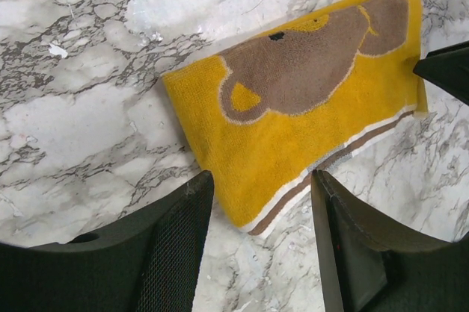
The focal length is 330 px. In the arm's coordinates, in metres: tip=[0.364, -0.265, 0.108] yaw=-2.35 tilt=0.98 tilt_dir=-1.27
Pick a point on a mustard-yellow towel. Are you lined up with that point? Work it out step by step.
Mustard-yellow towel: at (286, 102)
Spot straight below the gripper: (193, 159)
Gap right in the image ≈ 0.070 m
Gap up in the image ≈ 0.040 m
Image right, in the arm's axes = (cos(yaw), sin(yaw)) = (cos(-2.35), sin(-2.35)) = (-0.703, -0.711)
Image up, in the arm's axes = (-sin(yaw), cos(yaw)) = (0.711, -0.703)
Move = gap right × image right + gap up × image up = 0.070 × (-0.703, -0.711) + 0.040 × (0.711, -0.703) = (-0.021, -0.078) m
New position = tip + move = (0.364, -0.265) + (-0.021, -0.078) = (0.343, -0.343) m
Distance to move = √((-0.021)² + (-0.078)²) = 0.081 m
Lined up (within 0.02 m)? 0.081 ≥ 0.02, so no
